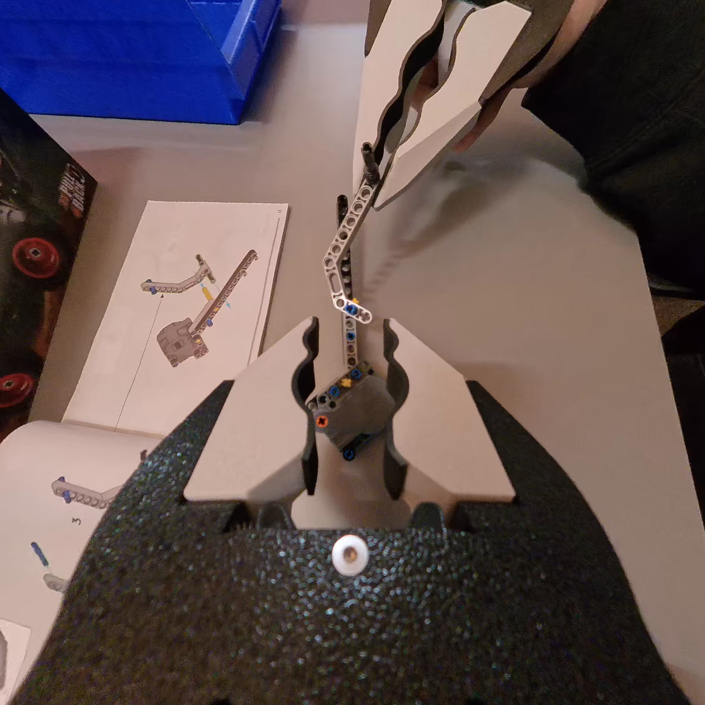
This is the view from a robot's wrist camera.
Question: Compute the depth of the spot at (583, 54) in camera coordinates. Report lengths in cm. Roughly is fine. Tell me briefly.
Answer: The distance between the lens and the spot at (583, 54) is 18 centimeters.

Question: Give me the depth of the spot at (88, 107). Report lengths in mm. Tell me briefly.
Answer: The spot at (88, 107) is at a depth of 289 millimeters.

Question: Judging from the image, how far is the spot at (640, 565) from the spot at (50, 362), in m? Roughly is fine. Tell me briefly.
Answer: Between the spot at (640, 565) and the spot at (50, 362), the distance is 0.40 meters.

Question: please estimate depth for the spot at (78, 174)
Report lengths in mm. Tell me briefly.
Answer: The spot at (78, 174) sits 252 millimeters from the camera.

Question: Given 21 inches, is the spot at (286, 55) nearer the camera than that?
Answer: Yes.

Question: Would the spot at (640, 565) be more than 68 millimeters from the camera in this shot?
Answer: Yes.

